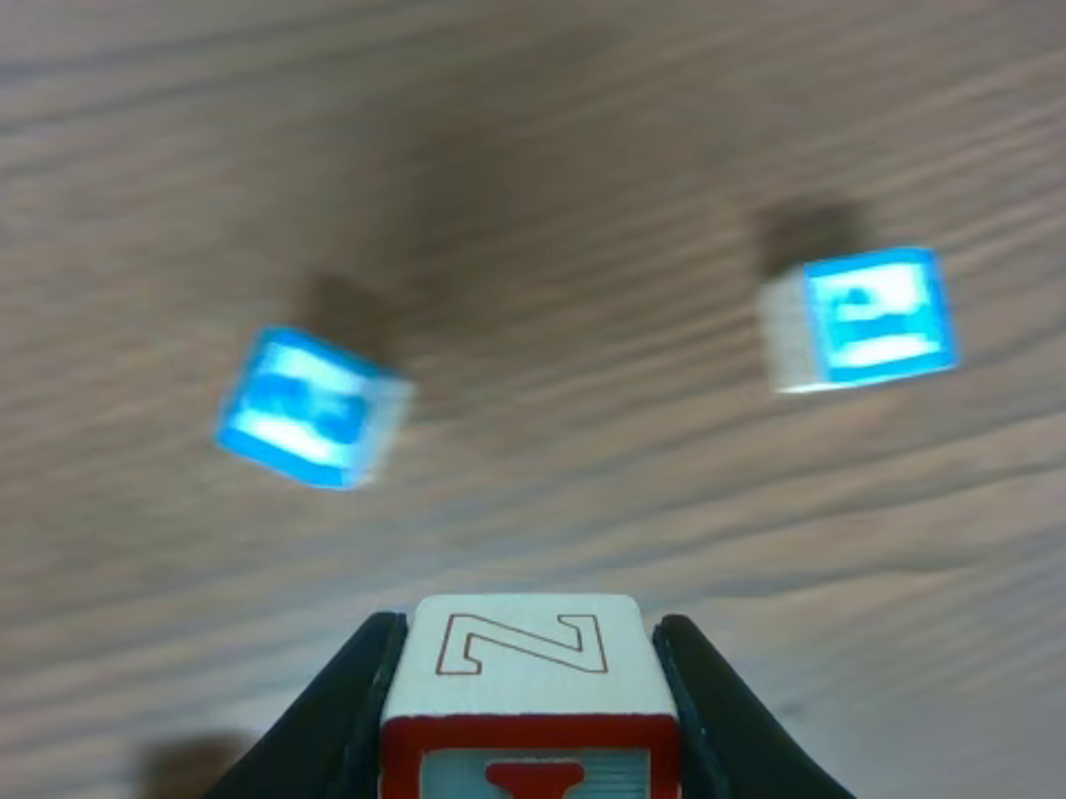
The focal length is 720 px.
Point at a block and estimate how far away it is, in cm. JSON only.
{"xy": [527, 713], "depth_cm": 7.1}
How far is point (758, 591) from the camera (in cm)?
19.6
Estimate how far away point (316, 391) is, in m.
0.16
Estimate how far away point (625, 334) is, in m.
0.20
